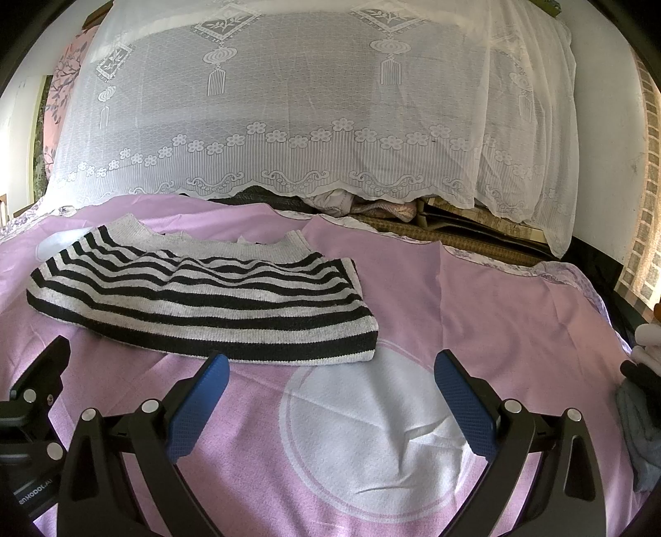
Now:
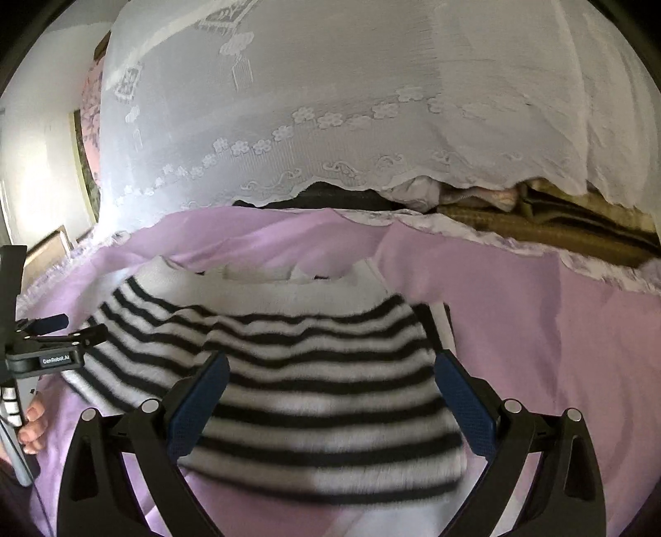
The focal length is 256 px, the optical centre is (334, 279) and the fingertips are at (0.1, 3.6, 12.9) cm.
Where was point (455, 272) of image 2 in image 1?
[359, 247]
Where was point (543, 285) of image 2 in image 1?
[427, 259]
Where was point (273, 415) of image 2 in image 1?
[239, 301]
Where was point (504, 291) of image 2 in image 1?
[396, 260]
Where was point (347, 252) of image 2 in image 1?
[279, 232]
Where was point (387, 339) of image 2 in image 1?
[312, 275]
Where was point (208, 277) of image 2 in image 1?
[169, 236]
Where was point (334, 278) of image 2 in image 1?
[271, 244]
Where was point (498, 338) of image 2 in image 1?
[392, 286]
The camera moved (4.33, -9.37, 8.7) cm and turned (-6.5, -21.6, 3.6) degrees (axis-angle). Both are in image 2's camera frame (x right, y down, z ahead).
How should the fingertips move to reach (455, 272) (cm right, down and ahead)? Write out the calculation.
Match in image 1: (359, 247)
Lens distortion: small
Without the rotation = (359, 247) rotated by (6.5, 21.6, -3.6) degrees = (464, 206)
Disparity in y = 206 − 272 = -66 px
Pixels from centre = 206 − 279 = -73 px
Depth = (focal length × move down − pixels from centre × move ahead) / disparity = (256 × (-9.37) − (-73) × 8.7) / (-66) = (-2398.72 − (-635.1)) / (-66) = -1763.62 / (-66) = 26.7 cm
Right of the camera ≈ 13.9 cm
Down from the camera ≈ -0.9 cm
Offset = (right, down, depth) − fingertips = (13.9, -0.9, 26.7) − (0.1, 3.6, 12.9) = (13.8, -4.5, 13.8) cm
Is that point where the fingertips would close? no
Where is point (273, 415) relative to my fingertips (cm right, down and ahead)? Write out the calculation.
Match in image 1: (239, 301)
Lens distortion: too large to triangulate
Estimated depth ≈ 14.8 cm
Right of the camera ≈ -4.0 cm
Down from the camera ≈ 9.0 cm
Offset = (right, down, depth) − fingertips = (-4.0, 9.0, 14.8) − (0.1, 3.6, 12.9) = (-4.1, 5.4, 1.9) cm
Is that point where the fingertips would close? no
